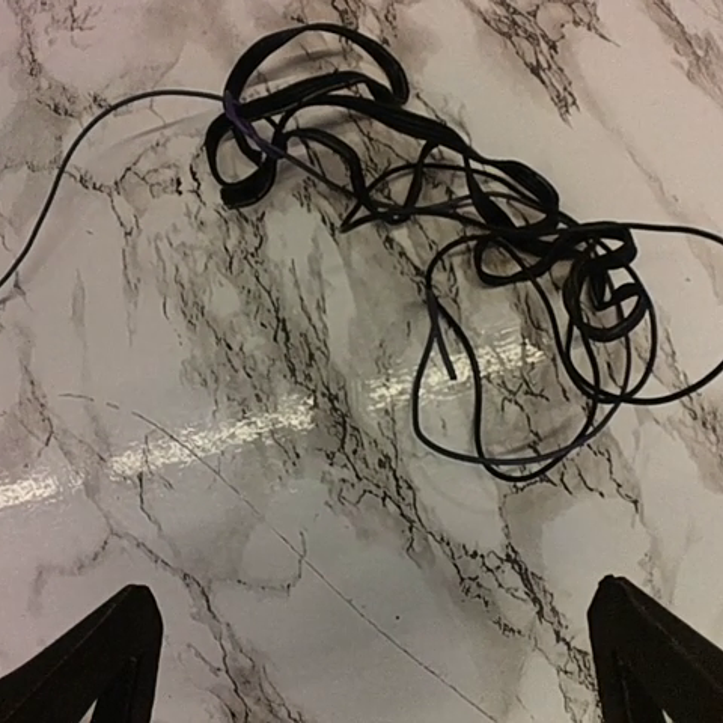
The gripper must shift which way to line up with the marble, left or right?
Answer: Left
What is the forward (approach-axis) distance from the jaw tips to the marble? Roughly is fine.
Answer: Approximately 8 centimetres
